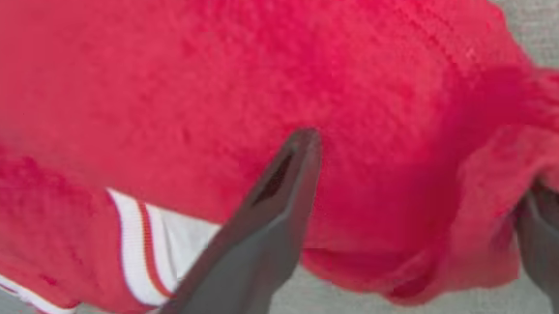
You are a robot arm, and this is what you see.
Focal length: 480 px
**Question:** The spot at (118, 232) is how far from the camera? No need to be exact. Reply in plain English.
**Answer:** From the lens, the spot at (118, 232) is about 17 centimetres away.

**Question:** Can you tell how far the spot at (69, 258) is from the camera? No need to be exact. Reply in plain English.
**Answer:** From where the picture was taken, the spot at (69, 258) is about 18 centimetres away.

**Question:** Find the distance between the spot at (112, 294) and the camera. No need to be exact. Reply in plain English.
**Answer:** The z-distance from the camera to the spot at (112, 294) is 18 centimetres.

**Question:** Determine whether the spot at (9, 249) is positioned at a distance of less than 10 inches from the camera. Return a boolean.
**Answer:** True

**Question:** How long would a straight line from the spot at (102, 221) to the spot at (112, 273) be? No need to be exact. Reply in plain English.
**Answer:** Straight-line distance, the spot at (102, 221) to the spot at (112, 273): 2 centimetres.

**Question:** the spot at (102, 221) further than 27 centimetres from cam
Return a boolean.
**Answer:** False

